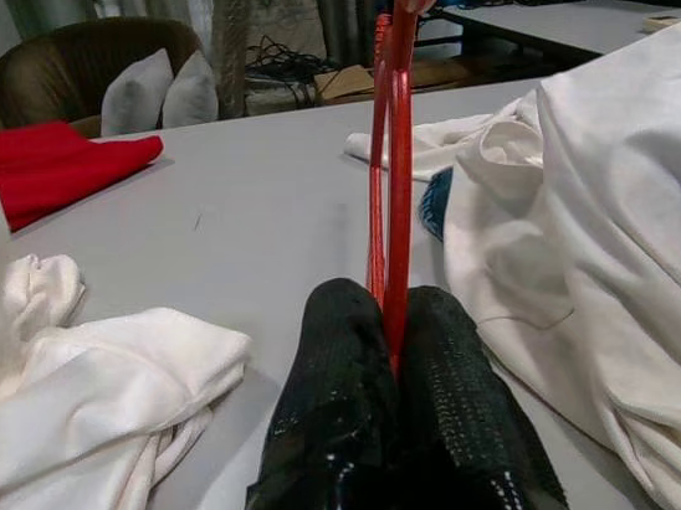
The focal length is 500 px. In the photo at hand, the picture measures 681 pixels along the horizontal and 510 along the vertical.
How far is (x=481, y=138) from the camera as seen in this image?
311 mm

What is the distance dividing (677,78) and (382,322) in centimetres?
17.7

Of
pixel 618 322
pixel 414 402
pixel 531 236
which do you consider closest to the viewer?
pixel 414 402

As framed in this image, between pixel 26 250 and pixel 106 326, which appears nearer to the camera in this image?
pixel 106 326

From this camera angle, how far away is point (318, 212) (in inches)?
15.38

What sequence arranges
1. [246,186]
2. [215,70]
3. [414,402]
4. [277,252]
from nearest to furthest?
[414,402] < [277,252] < [246,186] < [215,70]

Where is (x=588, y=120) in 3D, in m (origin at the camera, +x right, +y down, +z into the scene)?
(0.101, -0.054, 0.203)

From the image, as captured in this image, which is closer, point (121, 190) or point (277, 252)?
point (277, 252)

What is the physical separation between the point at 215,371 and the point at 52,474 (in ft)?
0.23

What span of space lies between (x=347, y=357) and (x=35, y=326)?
25.5 centimetres

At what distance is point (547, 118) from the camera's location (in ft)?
0.74

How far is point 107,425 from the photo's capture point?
0.594 ft

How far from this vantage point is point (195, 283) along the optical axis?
12.84 inches

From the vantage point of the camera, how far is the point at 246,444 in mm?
214

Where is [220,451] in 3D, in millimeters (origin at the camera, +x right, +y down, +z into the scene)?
(-51, 84, 213)

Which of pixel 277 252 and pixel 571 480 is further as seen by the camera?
pixel 277 252

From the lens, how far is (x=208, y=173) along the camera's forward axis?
48.8 cm

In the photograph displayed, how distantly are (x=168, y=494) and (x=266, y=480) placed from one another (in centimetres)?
16.3

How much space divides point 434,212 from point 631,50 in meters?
0.16

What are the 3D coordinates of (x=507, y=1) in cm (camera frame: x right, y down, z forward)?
(39.4, -59.7, 118.5)

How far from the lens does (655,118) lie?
0.18 meters

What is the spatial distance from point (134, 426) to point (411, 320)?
14.2 cm

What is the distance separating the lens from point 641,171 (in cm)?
17.8
